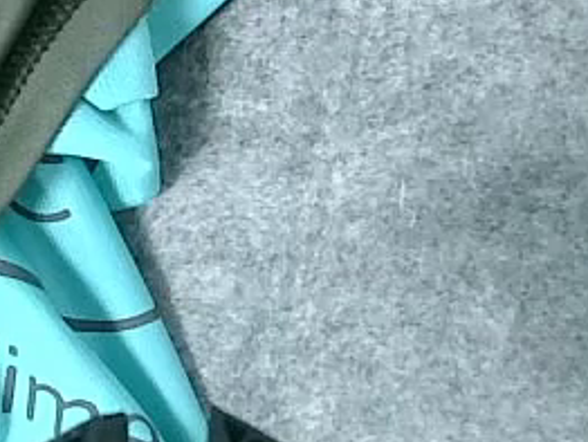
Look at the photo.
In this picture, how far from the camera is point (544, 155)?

roughly 0.226 meters

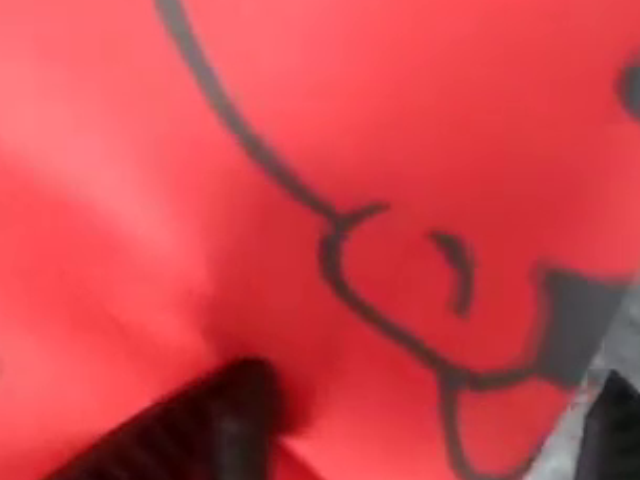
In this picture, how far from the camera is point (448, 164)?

roughly 0.126 meters

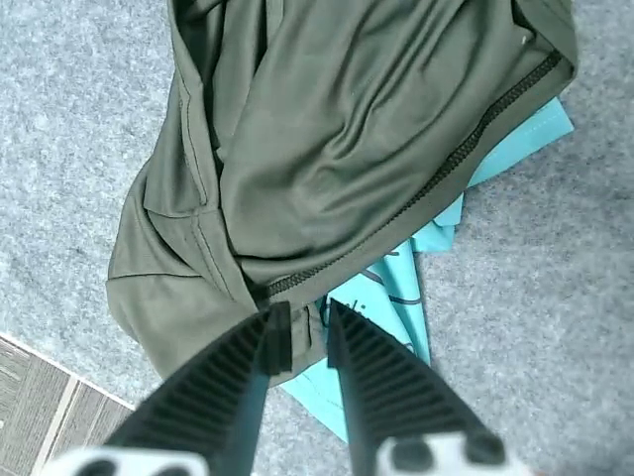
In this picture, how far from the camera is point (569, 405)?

roughly 0.245 meters

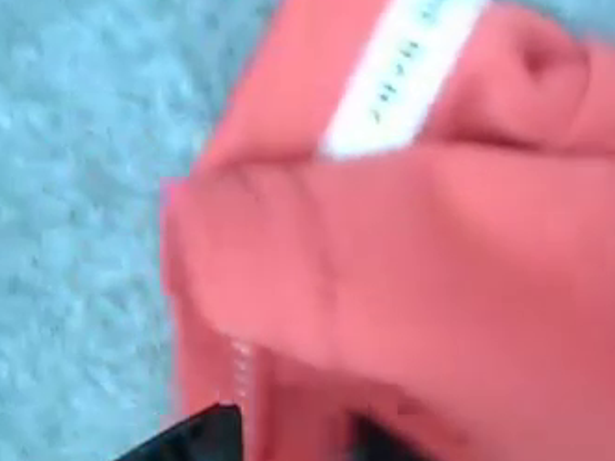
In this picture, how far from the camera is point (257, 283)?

roughly 0.130 meters

